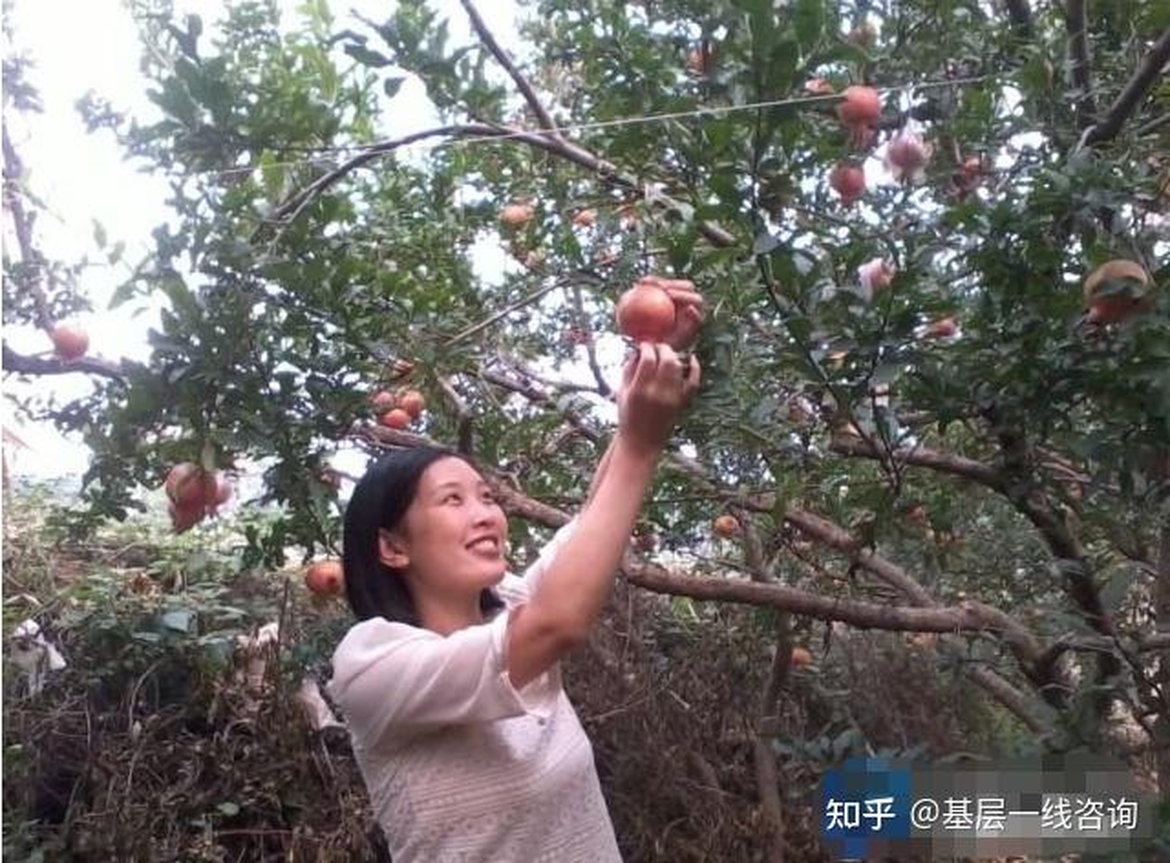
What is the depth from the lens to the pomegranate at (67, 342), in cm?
122.6
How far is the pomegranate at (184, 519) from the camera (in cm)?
120.1
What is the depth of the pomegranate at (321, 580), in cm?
144.1
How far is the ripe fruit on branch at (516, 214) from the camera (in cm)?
176.1
